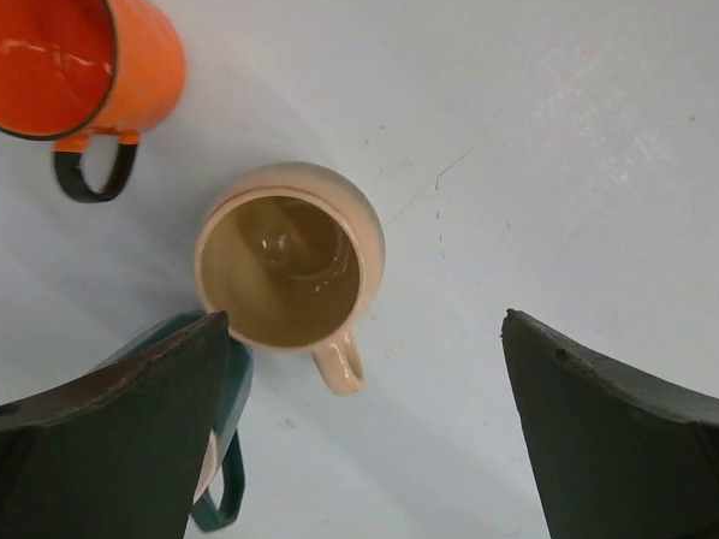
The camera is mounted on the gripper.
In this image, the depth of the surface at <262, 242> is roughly 31 cm.
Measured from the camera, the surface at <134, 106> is 24 cm away.
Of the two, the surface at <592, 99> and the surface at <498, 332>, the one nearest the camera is the surface at <592, 99>.
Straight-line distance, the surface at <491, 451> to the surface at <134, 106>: 33 cm.
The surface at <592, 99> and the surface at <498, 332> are 16 cm apart.
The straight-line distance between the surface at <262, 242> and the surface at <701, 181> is 28 cm.
